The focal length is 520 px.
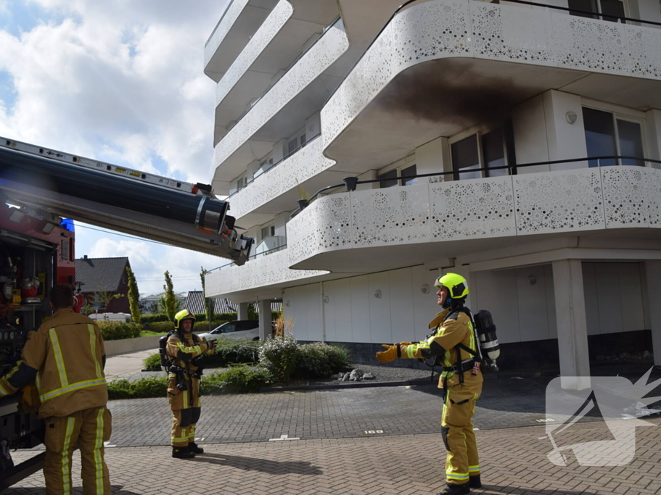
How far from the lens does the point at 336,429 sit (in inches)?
324

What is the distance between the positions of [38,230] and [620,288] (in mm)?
14843

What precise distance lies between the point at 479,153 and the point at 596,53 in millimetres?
3227

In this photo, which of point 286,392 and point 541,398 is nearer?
point 541,398

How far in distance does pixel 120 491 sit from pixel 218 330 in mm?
19911

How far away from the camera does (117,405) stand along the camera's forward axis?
11.5 m

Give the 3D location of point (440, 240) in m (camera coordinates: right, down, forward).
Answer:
(2.21, -0.13, 10.35)

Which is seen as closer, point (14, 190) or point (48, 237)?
point (14, 190)

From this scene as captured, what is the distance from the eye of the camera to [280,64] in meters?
23.4

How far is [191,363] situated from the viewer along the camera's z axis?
698cm

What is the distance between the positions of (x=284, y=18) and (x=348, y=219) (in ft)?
40.8

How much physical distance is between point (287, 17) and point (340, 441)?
55.9ft

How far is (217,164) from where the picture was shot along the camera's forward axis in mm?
28012

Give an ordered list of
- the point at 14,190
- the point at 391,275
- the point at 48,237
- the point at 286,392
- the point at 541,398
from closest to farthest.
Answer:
the point at 14,190
the point at 48,237
the point at 541,398
the point at 286,392
the point at 391,275

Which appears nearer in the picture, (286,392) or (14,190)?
(14,190)

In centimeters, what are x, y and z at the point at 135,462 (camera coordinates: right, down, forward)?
(-252, 279, 679)

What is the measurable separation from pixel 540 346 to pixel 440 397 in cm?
459

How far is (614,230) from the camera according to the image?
381 inches

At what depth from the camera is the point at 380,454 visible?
660 cm

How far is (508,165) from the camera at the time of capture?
34.4 feet

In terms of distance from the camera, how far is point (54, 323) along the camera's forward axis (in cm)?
474

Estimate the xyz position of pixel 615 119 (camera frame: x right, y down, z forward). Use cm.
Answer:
(672, -301, 1212)

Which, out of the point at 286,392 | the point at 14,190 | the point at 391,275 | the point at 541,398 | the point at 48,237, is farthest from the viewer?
the point at 391,275
